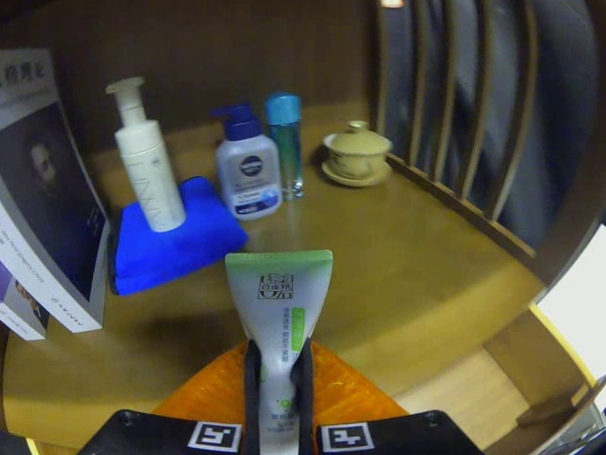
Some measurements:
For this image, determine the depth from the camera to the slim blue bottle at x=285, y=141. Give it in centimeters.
30.4 centimeters from the camera.
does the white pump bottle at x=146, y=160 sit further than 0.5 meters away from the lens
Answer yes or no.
no
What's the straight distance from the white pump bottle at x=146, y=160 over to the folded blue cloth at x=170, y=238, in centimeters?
Roughly 8.9 centimeters in a straight line.
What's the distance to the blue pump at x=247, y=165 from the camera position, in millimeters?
Looks like 278 millimeters.
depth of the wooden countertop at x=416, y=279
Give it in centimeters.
Somewhere near 24.7 centimeters.
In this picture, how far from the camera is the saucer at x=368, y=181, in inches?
Roughly 14.2 inches.
